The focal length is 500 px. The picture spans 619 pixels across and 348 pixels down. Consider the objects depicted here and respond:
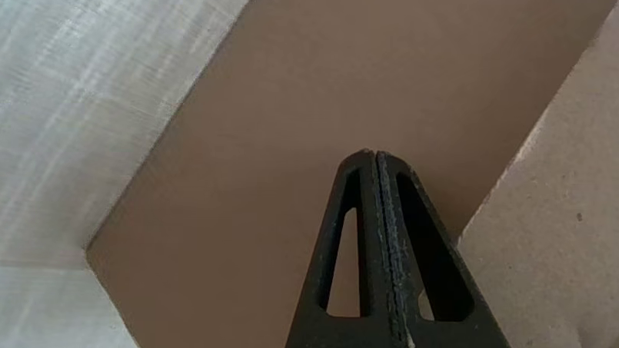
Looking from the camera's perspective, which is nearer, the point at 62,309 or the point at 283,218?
the point at 283,218

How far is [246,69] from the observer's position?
16.5 cm

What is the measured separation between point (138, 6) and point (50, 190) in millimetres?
66

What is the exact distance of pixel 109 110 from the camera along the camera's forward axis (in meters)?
0.160

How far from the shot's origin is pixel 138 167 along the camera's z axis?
0.184 metres

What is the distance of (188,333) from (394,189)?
86 mm

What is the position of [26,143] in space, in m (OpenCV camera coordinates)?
(-0.081, -0.009, 0.148)

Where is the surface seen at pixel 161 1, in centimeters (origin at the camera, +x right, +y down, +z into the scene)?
(-4.3, -5.0, 15.0)

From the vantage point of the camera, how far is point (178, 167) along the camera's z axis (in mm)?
174

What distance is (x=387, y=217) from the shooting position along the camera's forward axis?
0.314ft

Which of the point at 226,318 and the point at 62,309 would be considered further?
the point at 62,309

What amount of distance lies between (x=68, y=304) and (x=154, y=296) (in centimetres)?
5.8

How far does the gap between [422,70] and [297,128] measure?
41 millimetres

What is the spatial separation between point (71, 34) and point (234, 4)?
0.171ft

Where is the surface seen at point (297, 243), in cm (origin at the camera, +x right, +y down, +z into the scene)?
(-0.3, 1.9, 13.6)

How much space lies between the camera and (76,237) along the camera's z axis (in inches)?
7.24

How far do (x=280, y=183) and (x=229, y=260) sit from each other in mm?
28

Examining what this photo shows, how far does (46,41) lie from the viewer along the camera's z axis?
13.4 cm

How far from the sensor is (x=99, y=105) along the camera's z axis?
0.515 feet

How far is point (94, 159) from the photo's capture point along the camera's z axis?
16.8 cm
